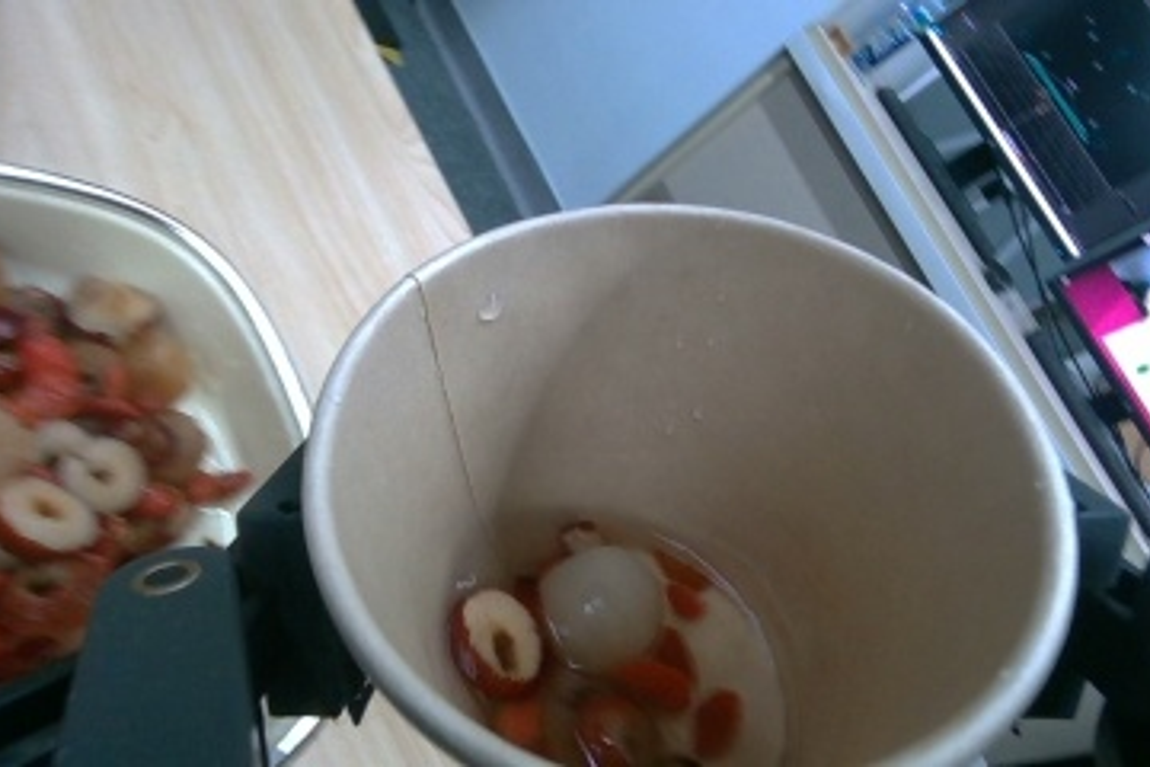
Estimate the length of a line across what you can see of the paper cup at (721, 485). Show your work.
True size ≈ 7.5 cm
Edges: (305, 485), (1065, 485)
Apparent size = 1065 - 305 = 760 px
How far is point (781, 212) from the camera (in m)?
1.388
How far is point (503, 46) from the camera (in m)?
1.659
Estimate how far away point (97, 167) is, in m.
0.305
